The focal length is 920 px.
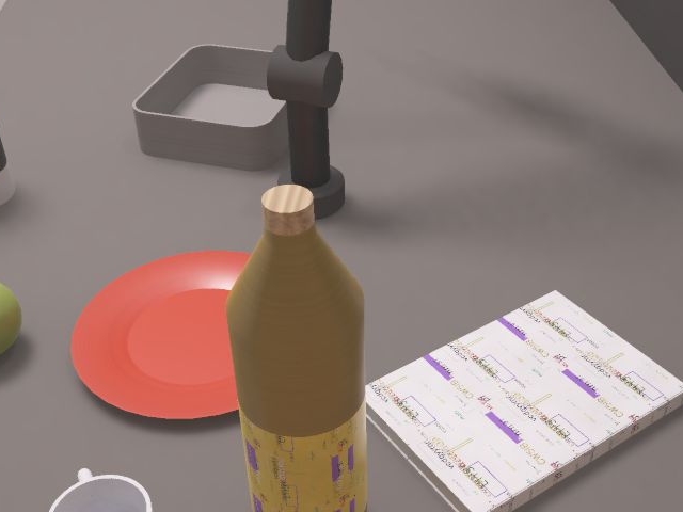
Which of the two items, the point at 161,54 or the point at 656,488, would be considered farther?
the point at 161,54

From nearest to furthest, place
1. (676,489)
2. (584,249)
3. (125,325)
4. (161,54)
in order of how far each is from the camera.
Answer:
(676,489)
(125,325)
(584,249)
(161,54)

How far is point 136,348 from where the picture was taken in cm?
89.0

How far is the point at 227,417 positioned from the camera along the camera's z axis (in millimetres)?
821

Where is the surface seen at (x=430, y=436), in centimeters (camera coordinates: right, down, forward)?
(7.4, 15.1, 77.2)

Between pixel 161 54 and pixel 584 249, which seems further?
pixel 161 54

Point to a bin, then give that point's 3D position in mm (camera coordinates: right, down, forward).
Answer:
[216, 97], at (-177, -224, 1304)

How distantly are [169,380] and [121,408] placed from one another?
5.7 cm

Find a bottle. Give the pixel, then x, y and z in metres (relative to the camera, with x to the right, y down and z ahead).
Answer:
(299,365), at (-0.025, 0.066, 0.558)

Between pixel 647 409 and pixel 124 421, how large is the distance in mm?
456

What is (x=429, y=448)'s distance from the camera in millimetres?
762

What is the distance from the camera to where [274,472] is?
2.044ft

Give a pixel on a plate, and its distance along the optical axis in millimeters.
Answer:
(162, 337), 902 millimeters

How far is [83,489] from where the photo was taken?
648mm

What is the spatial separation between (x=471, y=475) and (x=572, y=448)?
0.294 ft

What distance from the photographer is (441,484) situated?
29.24 inches

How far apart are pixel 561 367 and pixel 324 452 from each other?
1.009 feet

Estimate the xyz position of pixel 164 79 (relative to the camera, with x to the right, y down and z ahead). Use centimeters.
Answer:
(-23.7, -23.7, 123.6)

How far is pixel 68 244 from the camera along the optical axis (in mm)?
1036

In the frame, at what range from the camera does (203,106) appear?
50.56 inches
